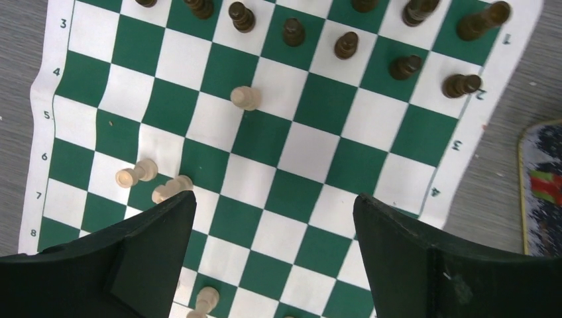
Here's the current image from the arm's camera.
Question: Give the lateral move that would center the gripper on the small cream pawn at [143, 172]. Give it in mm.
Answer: 99 millimetres to the left.

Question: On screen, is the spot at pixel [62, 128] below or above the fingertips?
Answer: Above.

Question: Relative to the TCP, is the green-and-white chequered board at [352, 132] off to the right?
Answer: Yep.

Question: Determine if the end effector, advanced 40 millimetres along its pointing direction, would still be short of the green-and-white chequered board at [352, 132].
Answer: Yep.

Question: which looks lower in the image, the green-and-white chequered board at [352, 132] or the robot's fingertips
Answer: The robot's fingertips.

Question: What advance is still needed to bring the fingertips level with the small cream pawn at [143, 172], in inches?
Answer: Roughly 2 inches.

